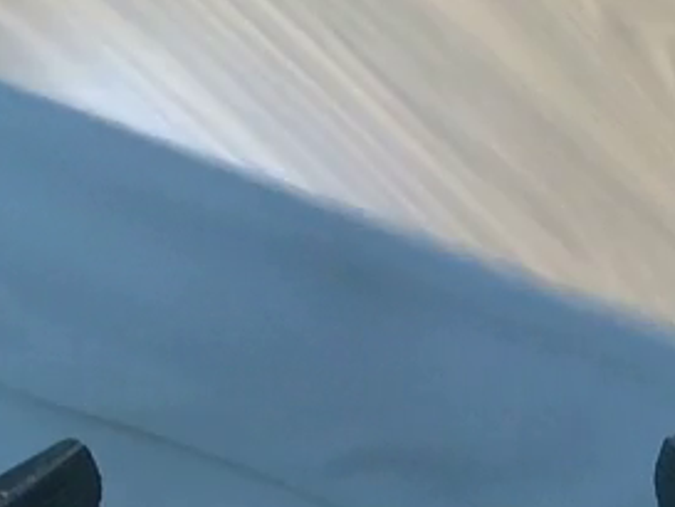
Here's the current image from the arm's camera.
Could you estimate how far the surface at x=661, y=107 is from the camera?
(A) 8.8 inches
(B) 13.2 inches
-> B
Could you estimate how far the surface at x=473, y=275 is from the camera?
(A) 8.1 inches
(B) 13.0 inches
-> B
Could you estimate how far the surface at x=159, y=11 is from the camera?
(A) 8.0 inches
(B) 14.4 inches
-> B
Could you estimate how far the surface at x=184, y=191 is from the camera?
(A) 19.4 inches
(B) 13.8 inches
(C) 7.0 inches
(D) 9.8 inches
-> B
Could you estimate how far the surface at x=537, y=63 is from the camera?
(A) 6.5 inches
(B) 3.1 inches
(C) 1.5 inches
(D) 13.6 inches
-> D
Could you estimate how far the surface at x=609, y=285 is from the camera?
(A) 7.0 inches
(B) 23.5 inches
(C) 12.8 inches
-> C
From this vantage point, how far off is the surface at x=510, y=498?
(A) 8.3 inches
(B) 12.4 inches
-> B
